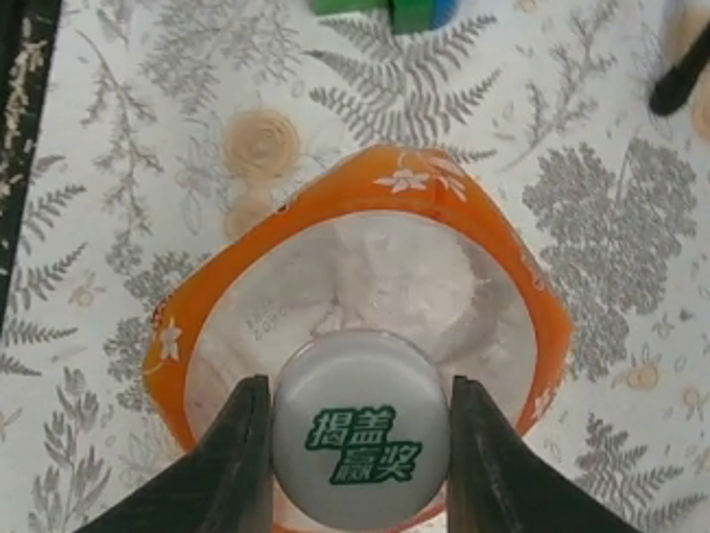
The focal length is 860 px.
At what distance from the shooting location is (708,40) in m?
0.400

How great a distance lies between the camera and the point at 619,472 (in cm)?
42.2

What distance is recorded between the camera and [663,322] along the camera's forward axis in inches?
16.99

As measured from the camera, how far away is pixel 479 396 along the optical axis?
0.433ft

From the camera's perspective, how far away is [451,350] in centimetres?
17.4

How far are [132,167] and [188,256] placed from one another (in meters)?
0.055

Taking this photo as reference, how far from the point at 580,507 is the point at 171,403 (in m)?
0.118

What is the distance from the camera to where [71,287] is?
0.434 metres

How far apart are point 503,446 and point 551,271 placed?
33.7 centimetres

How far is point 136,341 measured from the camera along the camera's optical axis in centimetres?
43.0

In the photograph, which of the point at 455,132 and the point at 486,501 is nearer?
the point at 486,501

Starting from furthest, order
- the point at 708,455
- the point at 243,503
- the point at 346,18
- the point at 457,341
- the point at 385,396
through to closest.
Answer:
the point at 346,18
the point at 708,455
the point at 457,341
the point at 385,396
the point at 243,503

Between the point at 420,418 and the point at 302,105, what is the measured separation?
0.333 meters

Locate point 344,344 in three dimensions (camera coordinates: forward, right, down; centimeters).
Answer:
(13.6, -0.2, 1.2)

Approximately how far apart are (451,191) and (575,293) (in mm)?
263

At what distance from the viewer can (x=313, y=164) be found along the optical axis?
44.2 centimetres

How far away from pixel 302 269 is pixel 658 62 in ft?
1.112

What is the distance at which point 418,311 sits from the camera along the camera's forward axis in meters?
0.173

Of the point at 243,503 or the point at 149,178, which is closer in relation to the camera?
the point at 243,503

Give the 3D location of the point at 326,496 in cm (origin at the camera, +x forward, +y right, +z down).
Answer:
(13.2, -0.4, 3.6)

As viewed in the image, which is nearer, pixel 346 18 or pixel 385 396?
pixel 385 396

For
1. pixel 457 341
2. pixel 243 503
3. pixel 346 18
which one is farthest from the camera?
pixel 346 18

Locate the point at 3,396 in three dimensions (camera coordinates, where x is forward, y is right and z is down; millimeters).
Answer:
(426, -174, 64)
